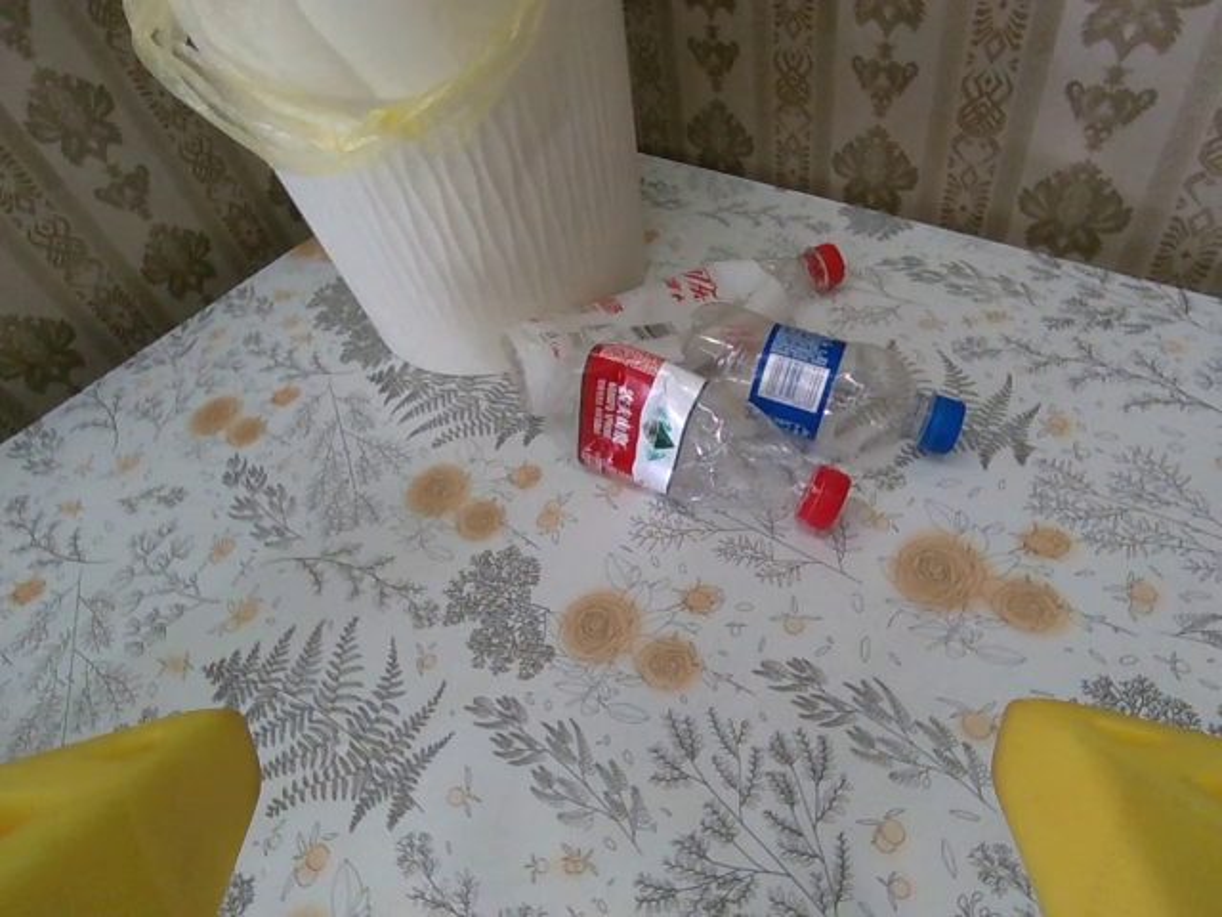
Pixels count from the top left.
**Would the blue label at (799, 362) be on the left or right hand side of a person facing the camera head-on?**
left

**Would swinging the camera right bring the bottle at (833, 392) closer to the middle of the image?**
yes

